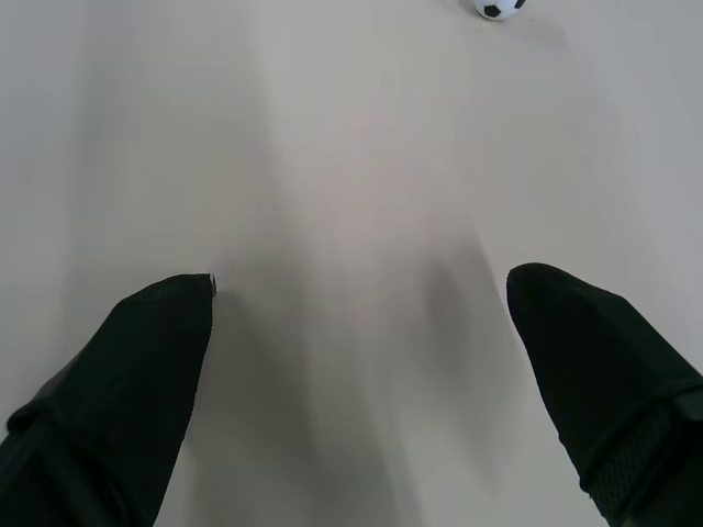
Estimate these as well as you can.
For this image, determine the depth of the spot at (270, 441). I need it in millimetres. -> 95 mm
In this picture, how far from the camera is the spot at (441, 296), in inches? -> 4.5 in
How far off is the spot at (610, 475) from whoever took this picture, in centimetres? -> 6.6 cm
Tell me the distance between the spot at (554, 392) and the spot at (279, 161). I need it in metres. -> 0.085 m
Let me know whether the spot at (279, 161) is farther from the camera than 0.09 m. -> yes
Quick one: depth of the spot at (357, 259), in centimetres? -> 11.3 cm
